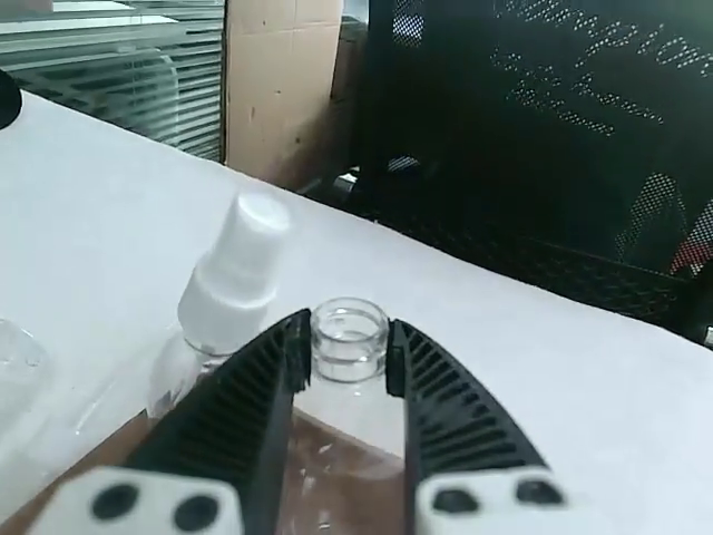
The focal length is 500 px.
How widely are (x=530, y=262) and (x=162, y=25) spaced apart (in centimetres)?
77.5

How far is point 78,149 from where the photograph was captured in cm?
50.6

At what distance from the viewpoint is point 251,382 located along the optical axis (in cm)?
10.4

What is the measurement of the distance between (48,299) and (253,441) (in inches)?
11.29

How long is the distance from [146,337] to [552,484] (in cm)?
27.5

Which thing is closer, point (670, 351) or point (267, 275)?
point (267, 275)

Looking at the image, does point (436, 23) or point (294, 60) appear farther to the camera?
point (294, 60)

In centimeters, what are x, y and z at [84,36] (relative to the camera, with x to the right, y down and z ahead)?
(-45.1, -37.0, 80.1)

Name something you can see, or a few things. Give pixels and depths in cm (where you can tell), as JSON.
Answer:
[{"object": "capped bottle", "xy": [233, 279], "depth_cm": 13.5}, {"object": "uncapped bottle", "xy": [351, 338]}]

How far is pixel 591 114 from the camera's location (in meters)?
0.531

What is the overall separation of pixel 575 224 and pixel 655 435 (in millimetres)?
330

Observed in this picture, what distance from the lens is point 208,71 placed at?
3.356 ft

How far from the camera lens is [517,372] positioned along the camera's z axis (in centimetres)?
33.3

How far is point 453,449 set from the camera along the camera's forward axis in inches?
3.50

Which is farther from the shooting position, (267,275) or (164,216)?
(164,216)

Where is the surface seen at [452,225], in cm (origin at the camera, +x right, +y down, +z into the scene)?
(10.8, -5.3, 63.3)

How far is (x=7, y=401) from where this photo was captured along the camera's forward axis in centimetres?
24.5

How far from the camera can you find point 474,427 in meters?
0.093
